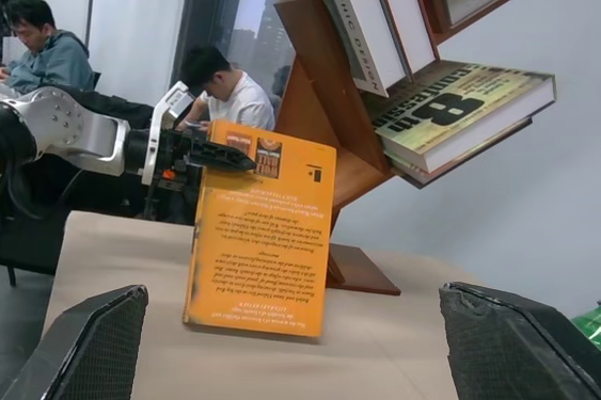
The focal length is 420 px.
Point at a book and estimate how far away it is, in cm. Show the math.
Position in the image: (263, 220)
Opposite edges: (251, 329), (272, 132)
Span in the image = sqrt((272 - 251)^2 + (329 - 132)^2) = 198 px
Actual span: about 24.2 cm
Distance from the camera = focal length * actual span / span in the image = 420 * 24.2 / 198 = 51.3 cm
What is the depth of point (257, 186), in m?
0.503
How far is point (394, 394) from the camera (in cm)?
43.9
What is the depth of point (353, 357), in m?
0.483
